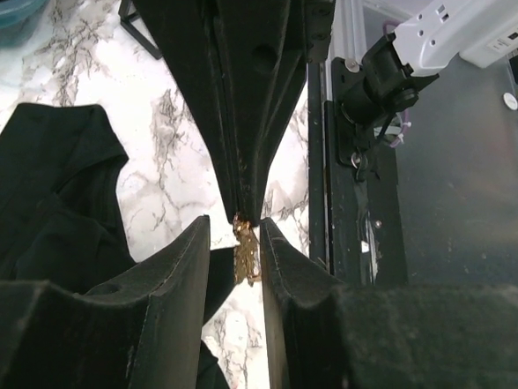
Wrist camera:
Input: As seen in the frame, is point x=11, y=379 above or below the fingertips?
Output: Point x=11, y=379 appears below the fingertips in the frame.
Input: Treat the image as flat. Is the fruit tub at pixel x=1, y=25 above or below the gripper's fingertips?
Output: The fruit tub at pixel x=1, y=25 appears above the gripper's fingertips in the image.
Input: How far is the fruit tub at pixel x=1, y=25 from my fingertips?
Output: 32.4 centimetres, roughly.
